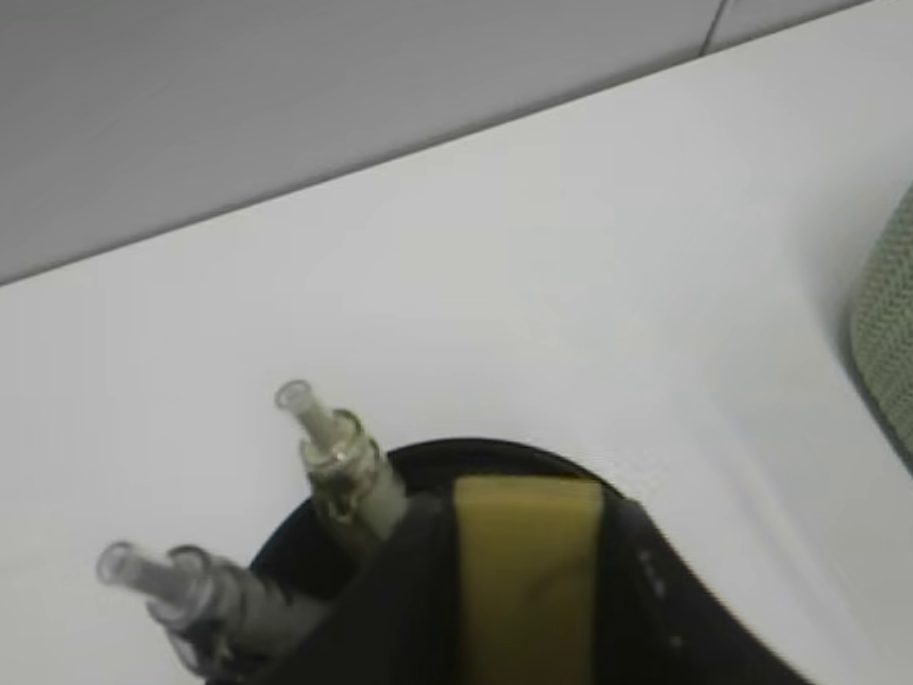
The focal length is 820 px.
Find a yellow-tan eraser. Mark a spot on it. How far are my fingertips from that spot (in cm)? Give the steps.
Where the fingertips would meet: pixel (525, 580), depth ≈ 12.0 cm
Yellow-tan eraser: pixel (527, 595), depth ≈ 10.6 cm
Forward = object depth - fingertip depth = 10.6 - 12.0 = -1.4 cm
Right of the fingertips ≈ 0.0 cm
Down from the fingertips ≈ -0.2 cm
Distance = √(forward² + right² + down²) = √((-1.4)² + 0.0² + (-0.2)²) = 1.4 cm
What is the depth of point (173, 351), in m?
0.258
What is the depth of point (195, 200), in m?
0.274
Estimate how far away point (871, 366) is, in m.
0.263
